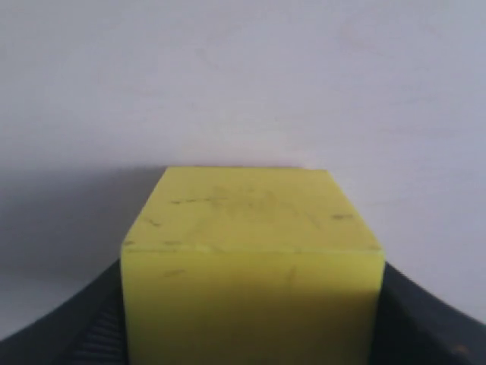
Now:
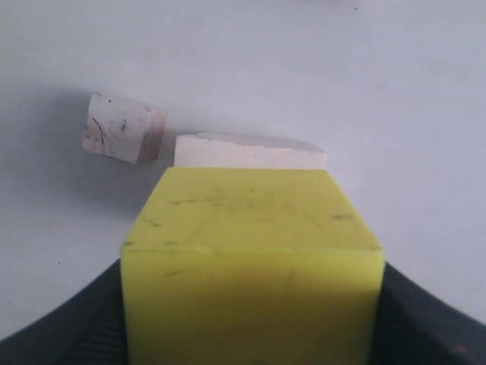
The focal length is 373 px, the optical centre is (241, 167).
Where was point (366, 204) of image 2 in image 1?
out of view
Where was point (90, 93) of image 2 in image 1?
out of view
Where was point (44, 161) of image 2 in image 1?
out of view
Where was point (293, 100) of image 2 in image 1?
out of view
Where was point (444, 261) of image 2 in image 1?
out of view
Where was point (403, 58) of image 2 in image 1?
out of view
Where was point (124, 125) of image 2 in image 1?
out of view
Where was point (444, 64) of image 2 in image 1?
out of view
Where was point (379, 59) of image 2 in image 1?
out of view
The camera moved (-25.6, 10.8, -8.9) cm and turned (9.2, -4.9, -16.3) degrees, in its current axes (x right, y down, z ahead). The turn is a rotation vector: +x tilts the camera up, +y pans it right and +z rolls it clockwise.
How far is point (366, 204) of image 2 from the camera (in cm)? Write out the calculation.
Match in image 1: out of view, so can't triangulate
Estimated depth ≈ 27.2 cm
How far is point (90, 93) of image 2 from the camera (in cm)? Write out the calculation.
Match in image 1: out of view, so can't triangulate
Estimated depth ≈ 29.0 cm
